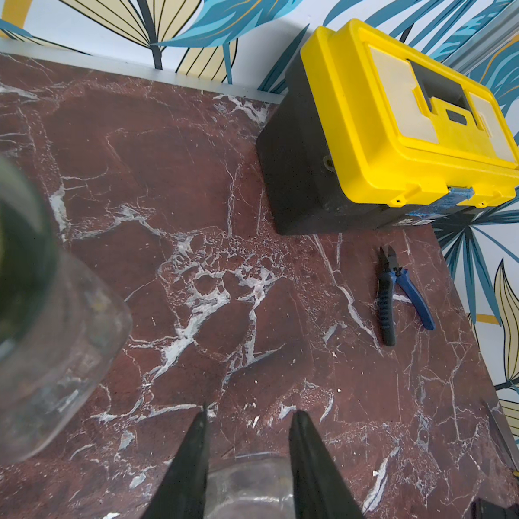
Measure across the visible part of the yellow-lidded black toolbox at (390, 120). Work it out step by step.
True size ≈ 36.3 cm
Edge pixels: (258, 153), (492, 95)
Size in pixels = √((492 − 258)² + (153 − 95)²) = 241 px
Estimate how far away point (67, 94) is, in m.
0.308
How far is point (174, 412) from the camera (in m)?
0.271
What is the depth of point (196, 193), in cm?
35.0
